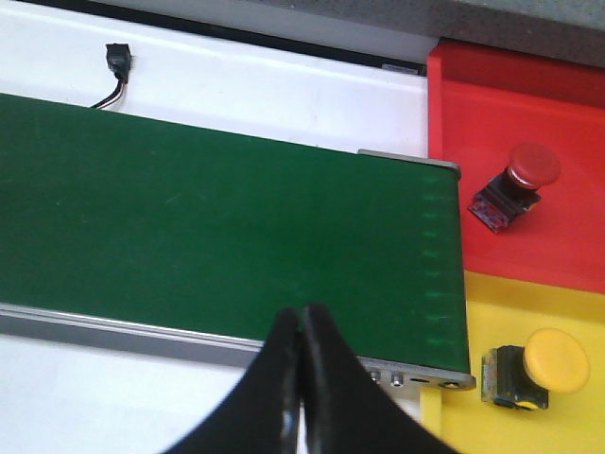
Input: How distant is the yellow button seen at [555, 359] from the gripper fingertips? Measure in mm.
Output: roughly 222mm
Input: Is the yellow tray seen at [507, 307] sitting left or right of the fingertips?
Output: right
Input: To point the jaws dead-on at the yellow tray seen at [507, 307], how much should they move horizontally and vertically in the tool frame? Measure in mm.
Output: Go 158mm to the right and 126mm down.
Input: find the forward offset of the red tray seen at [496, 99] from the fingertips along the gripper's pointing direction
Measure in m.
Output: Roughly 0.40m.
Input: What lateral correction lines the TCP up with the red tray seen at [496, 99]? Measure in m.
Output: 0.20m to the right or so.
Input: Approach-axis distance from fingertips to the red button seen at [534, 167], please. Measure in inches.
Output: Estimated 9in.
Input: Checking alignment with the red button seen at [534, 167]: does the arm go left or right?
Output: Right, that's it.
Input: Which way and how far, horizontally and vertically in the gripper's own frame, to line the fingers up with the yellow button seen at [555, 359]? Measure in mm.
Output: Go 146mm to the right and 104mm down.
